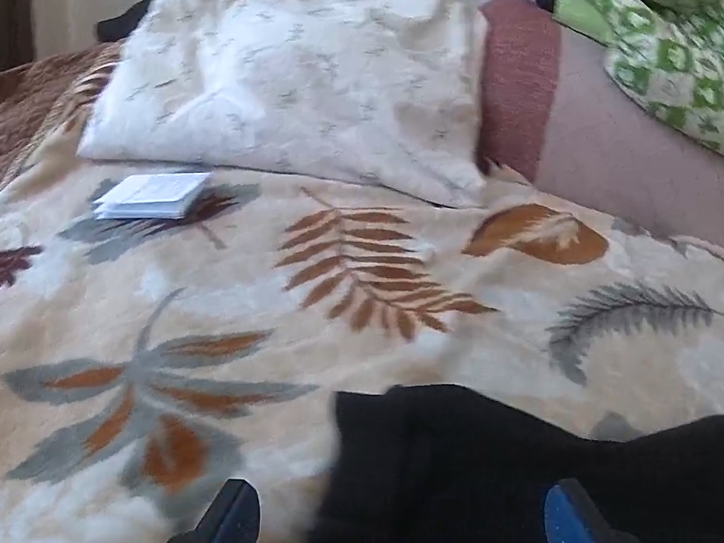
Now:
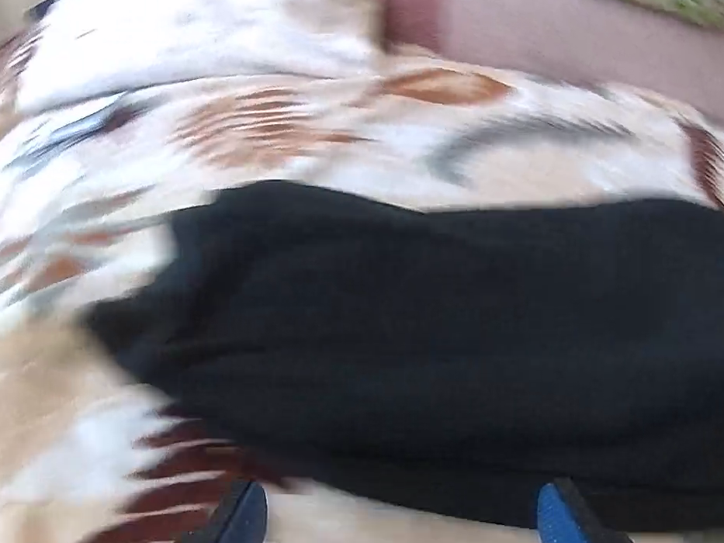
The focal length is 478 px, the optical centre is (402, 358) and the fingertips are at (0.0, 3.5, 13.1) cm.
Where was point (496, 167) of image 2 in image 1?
[607, 359]
